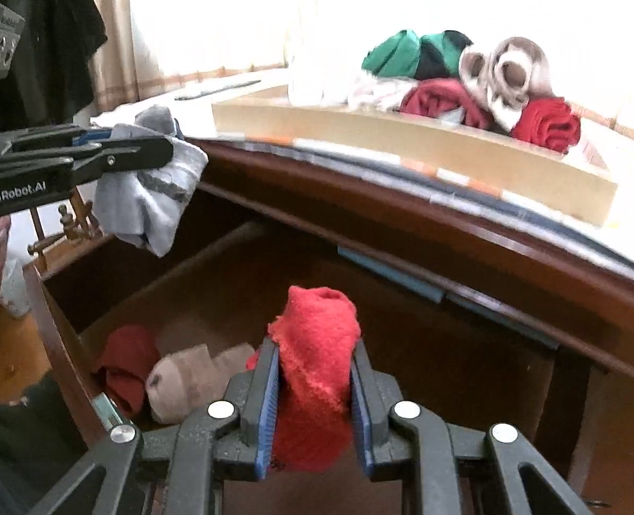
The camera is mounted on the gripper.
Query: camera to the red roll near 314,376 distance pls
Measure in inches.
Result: 3.8 in.
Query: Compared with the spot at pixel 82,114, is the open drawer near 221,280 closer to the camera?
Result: Yep.
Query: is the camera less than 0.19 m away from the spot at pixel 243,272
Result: Nope.
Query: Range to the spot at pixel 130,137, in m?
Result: 0.156 m.
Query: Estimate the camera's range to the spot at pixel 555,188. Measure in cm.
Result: 13.7 cm.
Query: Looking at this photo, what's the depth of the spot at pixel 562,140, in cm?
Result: 19.3 cm.
